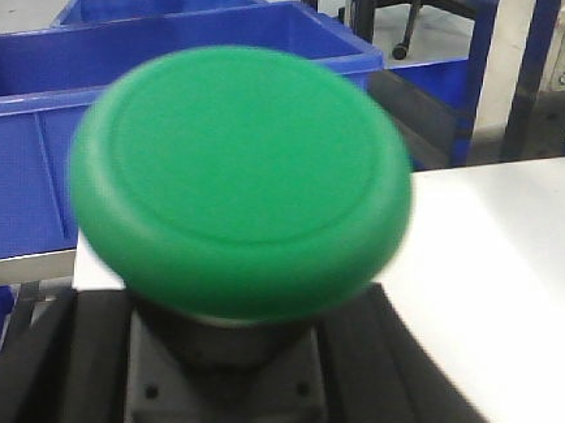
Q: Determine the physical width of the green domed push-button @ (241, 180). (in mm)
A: 42
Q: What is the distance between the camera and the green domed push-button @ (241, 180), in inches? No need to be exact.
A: 3
